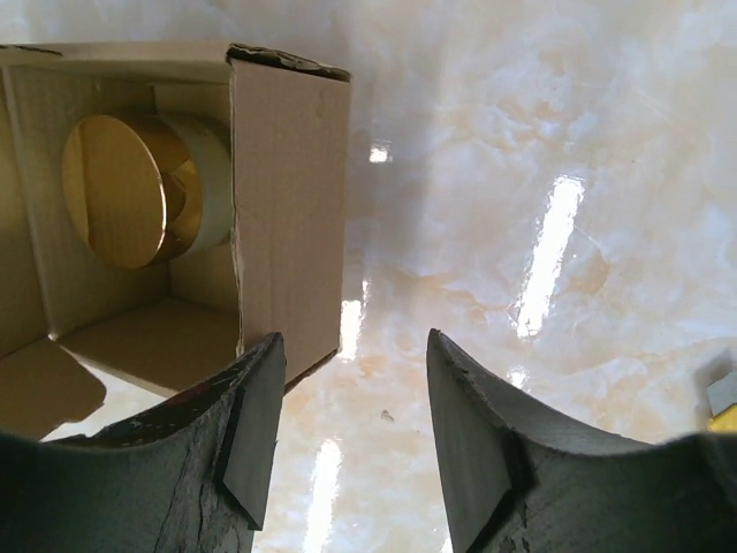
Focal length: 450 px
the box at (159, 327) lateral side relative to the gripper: left
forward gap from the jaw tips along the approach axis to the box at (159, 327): 0.028 meters
